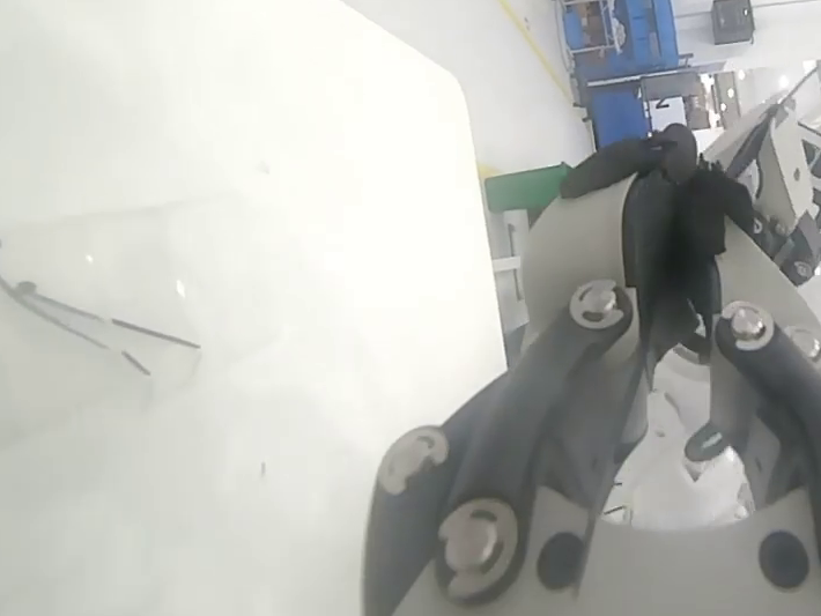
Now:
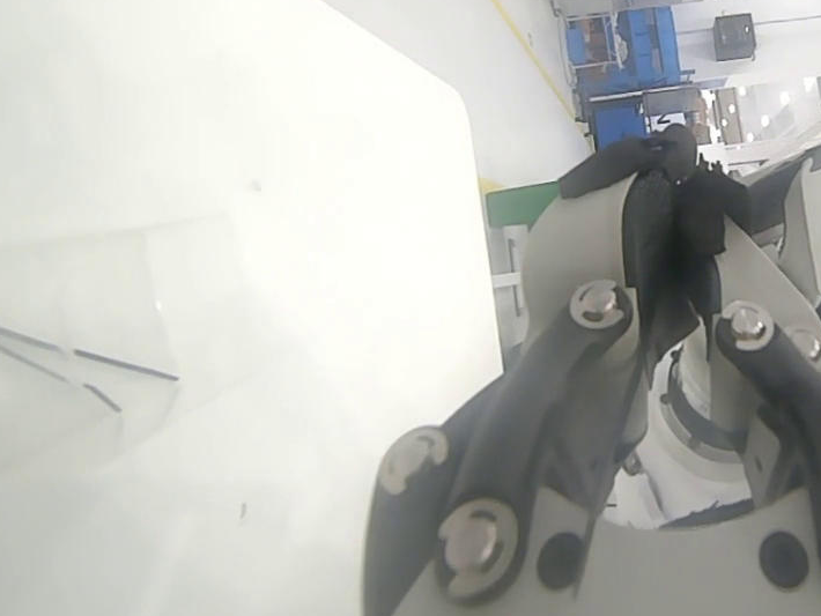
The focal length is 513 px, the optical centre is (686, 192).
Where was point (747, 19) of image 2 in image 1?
[745, 1]
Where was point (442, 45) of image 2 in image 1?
[439, 30]
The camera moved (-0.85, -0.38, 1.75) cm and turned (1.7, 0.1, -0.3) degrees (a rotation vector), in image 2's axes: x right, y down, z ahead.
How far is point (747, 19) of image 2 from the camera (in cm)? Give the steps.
Same point in image 1: (745, 1)
Lens distortion: small
Corrected for the turn = (745, 1) rotated by (-1.7, -0.1, 0.3) degrees = (744, 18)
Disparity in x = 744 - 747 = -3 px, too small to triangulate
Estimated depth ~ 493.5 cm
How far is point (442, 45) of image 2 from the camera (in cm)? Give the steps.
Same point in image 1: (439, 30)
Lens distortion: small
Corrected for the turn = (439, 30) rotated by (-1.7, -0.1, 0.3) degrees = (441, 45)
Disparity in x = 441 - 442 = -1 px, too small to triangulate
Estimated depth ~ 249.3 cm
